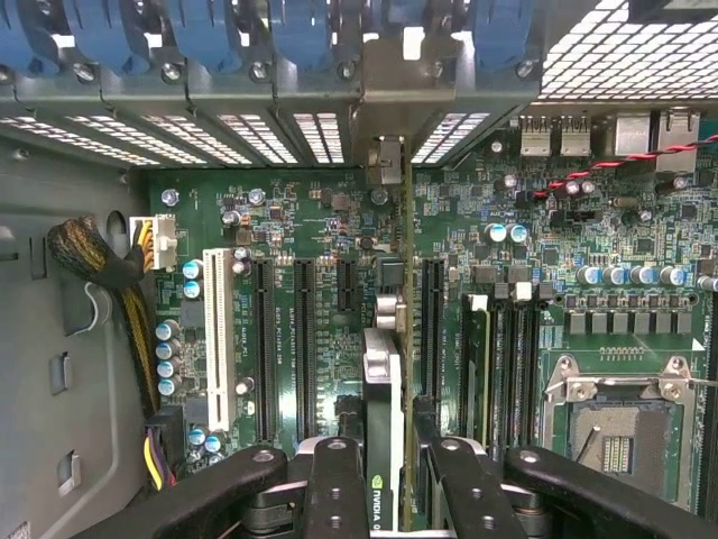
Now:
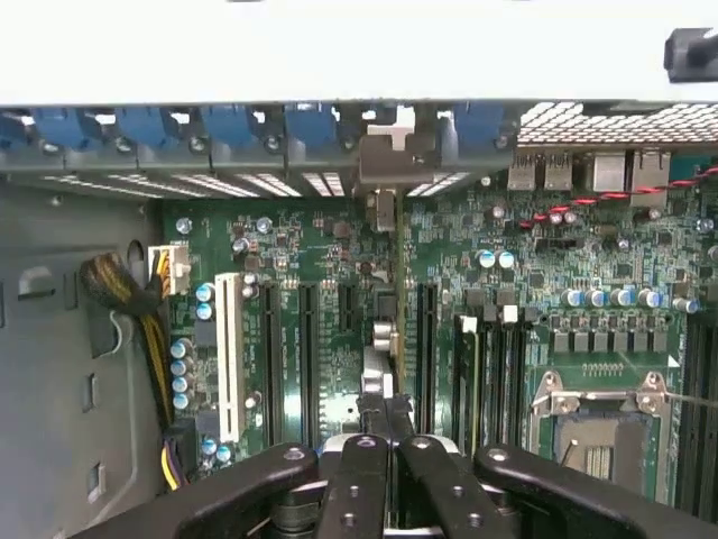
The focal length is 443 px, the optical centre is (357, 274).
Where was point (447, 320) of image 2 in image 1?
[454, 299]
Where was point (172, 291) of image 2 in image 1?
[155, 265]
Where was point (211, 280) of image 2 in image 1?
[199, 255]
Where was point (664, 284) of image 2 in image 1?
[688, 261]
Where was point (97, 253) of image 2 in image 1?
[69, 218]
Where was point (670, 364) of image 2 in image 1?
[694, 347]
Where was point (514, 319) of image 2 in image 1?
[527, 296]
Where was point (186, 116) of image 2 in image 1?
[158, 37]
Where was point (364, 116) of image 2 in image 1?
[364, 39]
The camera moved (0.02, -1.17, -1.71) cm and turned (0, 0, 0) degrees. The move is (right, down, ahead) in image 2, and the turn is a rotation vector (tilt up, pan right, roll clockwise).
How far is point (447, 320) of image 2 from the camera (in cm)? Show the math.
Match in image 1: (454, 299)
Lens distortion: small
Without the rotation = (454, 299) rotated by (0, 0, 0) degrees = (454, 299)
Parallax in y = 299 − 320 = -21 px
Pixels from centre = 299 − 274 = 25 px
Depth = (focal length × move down − pixels from centre × move ahead) ÷ parallax = (443 × (-1.17) − 25 × (-1.71)) ÷ (-21) = (-518.31 − (-42.75)) ÷ (-21) = -475.56 ÷ (-21) = 22.6 cm
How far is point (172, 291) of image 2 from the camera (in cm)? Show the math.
Match in image 1: (155, 265)
Lens distortion: small
Without the rotation = (155, 265) rotated by (0, 0, 0) degrees = (155, 265)
Parallax in y = 265 − 291 = -26 px
Pixels from centre = 265 − 274 = -9 px
Depth = (focal length × move down − pixels from centre × move ahead) ÷ parallax = (443 × (-1.17) − (-9) × (-1.71)) ÷ (-26) = (-518.31 − 15.39) ÷ (-26) = -533.7 ÷ (-26) = 20.5 cm
